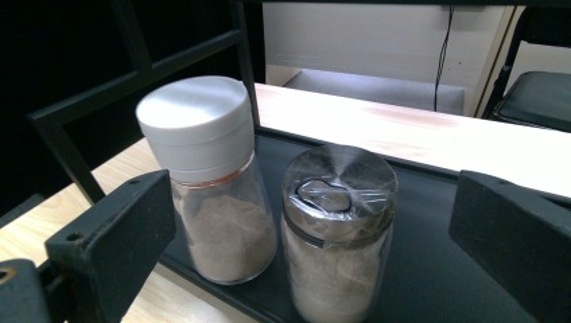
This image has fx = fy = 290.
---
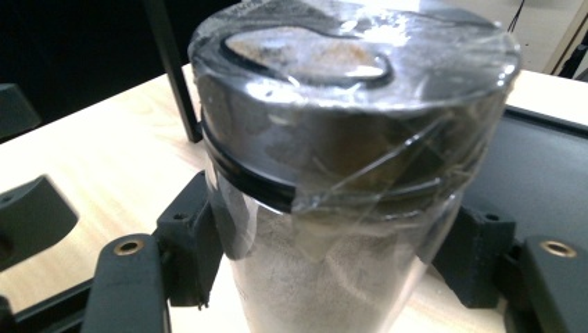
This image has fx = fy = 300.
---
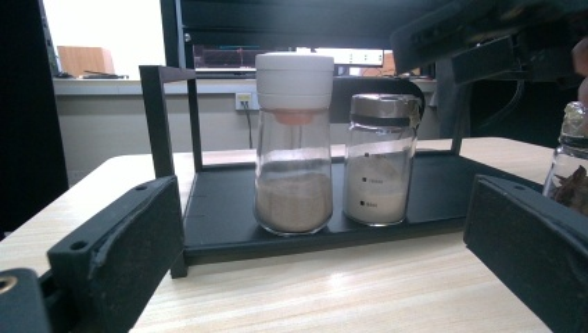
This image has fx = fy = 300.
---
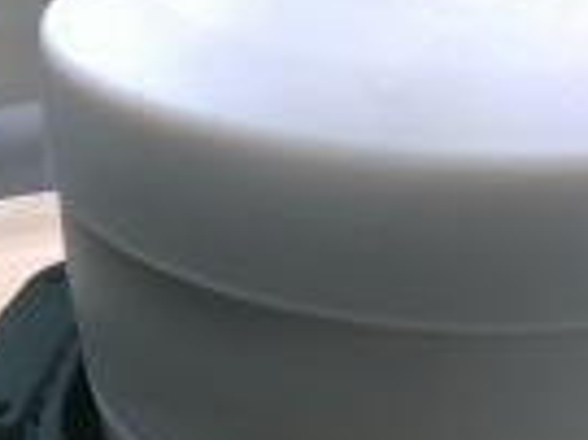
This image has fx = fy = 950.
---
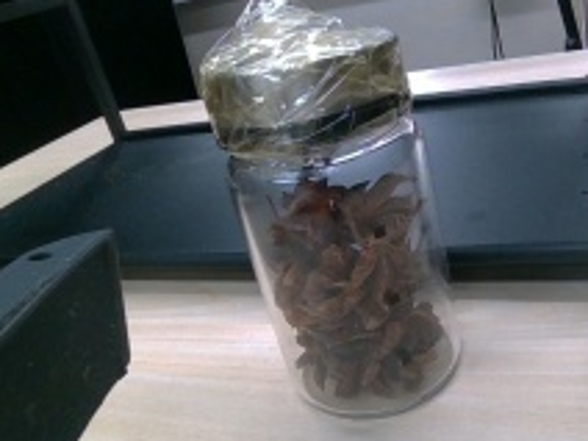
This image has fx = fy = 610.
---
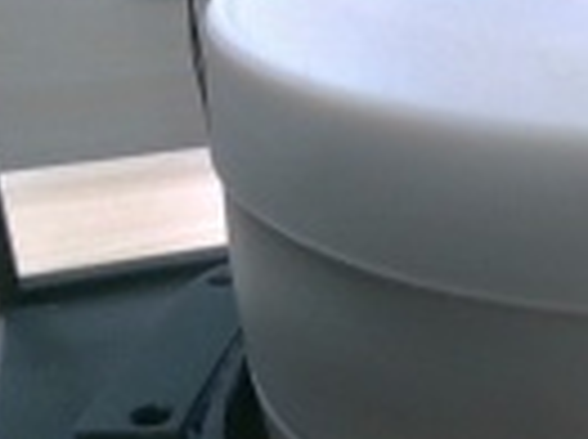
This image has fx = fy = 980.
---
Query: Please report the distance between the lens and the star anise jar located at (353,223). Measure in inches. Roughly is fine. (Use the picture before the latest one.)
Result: around 7 inches
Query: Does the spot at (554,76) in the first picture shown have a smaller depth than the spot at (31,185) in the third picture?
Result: yes
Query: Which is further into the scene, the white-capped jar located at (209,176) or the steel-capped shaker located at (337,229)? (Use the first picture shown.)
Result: the white-capped jar
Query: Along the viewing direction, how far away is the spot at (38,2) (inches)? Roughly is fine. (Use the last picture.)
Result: around 67 inches
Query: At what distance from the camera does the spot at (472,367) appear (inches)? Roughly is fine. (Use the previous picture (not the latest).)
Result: around 9 inches
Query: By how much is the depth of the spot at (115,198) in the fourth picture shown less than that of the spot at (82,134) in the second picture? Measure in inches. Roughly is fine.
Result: 9 inches
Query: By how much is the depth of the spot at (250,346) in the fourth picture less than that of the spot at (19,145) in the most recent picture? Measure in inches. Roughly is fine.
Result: 67 inches
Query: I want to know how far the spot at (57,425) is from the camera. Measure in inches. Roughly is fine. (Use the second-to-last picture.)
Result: around 3 inches
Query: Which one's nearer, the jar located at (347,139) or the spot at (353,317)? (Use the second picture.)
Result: the jar located at (347,139)
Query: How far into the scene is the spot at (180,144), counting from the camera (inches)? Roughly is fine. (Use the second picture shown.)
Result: around 11 inches
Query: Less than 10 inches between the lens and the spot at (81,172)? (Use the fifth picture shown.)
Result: no
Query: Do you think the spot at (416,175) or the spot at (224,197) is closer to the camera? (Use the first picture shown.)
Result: the spot at (224,197)
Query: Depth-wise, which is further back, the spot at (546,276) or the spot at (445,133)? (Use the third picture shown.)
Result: the spot at (445,133)
